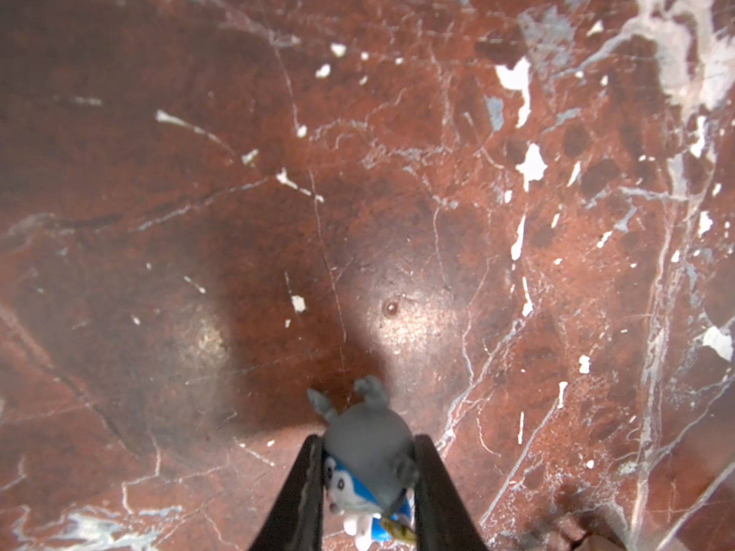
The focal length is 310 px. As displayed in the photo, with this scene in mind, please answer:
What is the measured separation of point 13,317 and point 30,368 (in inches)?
0.56

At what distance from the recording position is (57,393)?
3.49 inches

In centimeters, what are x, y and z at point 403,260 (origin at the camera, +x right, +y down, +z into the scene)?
(1.1, -0.4, 9.8)

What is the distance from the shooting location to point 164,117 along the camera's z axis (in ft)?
0.248

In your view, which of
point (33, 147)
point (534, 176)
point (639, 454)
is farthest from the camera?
point (639, 454)

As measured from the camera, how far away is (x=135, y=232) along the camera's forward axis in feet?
0.267

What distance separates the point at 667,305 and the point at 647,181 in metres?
0.053

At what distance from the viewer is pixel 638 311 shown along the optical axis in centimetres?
12.5

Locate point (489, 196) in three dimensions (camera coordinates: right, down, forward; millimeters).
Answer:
(38, -23, 98)

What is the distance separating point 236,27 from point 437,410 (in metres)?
0.125

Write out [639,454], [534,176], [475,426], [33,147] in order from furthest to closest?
[639,454] → [475,426] → [534,176] → [33,147]

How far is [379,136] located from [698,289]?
14.7 centimetres

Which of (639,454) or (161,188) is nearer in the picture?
(161,188)

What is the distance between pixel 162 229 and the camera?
0.082 metres

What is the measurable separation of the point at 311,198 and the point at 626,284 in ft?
0.403

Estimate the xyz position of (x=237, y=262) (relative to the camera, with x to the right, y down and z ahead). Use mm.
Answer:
(-36, -3, 88)

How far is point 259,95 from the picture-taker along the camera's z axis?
7.8 cm

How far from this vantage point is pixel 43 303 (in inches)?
3.21

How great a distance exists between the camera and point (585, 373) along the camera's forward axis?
0.129 meters

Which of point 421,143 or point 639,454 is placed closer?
point 421,143

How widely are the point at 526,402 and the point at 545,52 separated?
0.115 meters

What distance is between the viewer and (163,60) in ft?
0.237

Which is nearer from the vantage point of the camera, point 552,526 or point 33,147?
point 33,147
